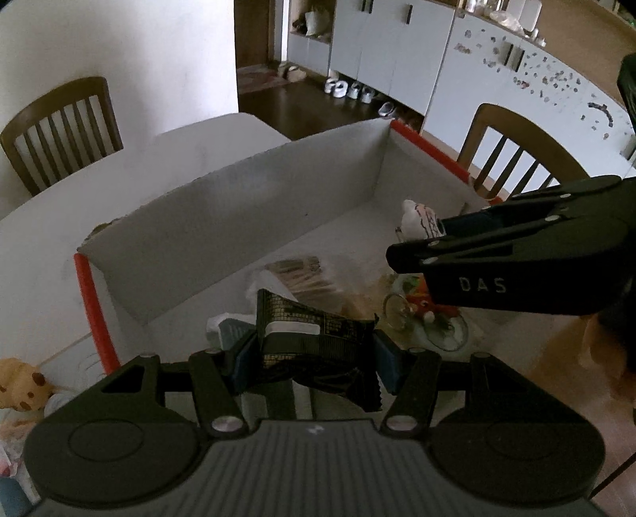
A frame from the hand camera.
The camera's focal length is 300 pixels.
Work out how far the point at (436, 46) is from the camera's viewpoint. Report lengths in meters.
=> 1.322
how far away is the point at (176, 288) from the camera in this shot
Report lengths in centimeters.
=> 22.5
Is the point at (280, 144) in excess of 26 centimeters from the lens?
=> Yes
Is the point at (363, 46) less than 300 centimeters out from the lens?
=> Yes
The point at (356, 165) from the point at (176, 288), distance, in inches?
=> 7.7
